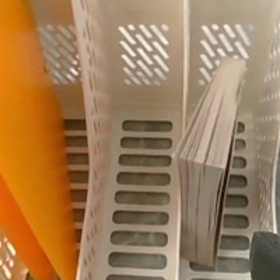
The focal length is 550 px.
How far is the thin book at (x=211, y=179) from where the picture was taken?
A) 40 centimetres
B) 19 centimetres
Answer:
A
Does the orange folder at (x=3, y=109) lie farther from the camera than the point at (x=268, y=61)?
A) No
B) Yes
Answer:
A
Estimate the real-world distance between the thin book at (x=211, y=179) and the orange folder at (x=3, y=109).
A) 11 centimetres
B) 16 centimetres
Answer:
B
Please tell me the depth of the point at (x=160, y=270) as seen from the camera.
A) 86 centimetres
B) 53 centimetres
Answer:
B
